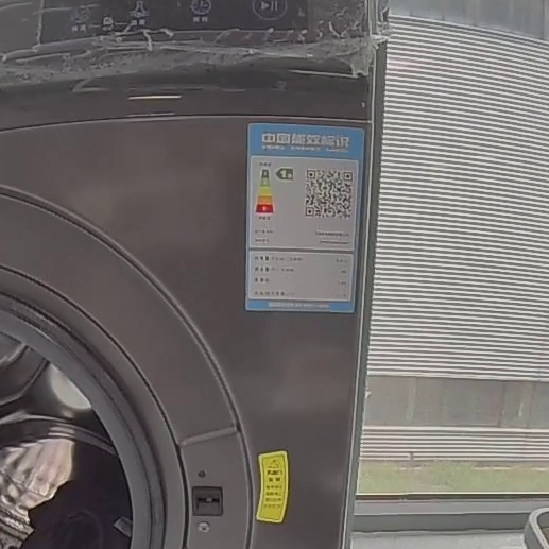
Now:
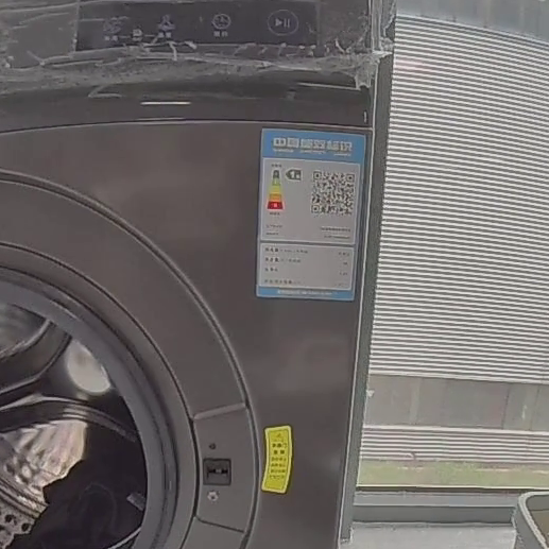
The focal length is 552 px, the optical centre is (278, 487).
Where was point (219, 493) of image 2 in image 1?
[210, 523]
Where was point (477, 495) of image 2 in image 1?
[479, 501]
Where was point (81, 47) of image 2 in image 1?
[46, 39]
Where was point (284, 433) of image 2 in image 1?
[279, 459]
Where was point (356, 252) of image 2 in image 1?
[354, 257]
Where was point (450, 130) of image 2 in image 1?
[445, 127]
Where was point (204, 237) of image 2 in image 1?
[186, 245]
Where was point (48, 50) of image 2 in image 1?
[10, 44]
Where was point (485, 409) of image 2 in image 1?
[487, 413]
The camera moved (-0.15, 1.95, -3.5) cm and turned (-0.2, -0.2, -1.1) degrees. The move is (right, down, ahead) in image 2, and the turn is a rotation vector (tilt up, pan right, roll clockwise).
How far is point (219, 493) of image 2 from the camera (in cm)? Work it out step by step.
Match in image 1: (210, 523)
Lens distortion: small
Corrected for the turn = (210, 523) rotated by (0.2, 0.2, 1.1) degrees = (211, 520)
Disparity in y = 520 - 493 = 27 px
Pixels from centre = 520 - 487 = 33 px
Depth = (focal length × move down - pixels from centre × move ahead) / disparity = (552 × 1.95 - 33 × (-3.5)) / 27 = (1076.4 - (-115.5)) / 27 = 1191.9 / 27 = 44.1 cm
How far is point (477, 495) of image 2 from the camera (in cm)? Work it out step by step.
Match in image 1: (479, 501)
Lens distortion: too large to triangulate
Depth ≈ 130.3 cm
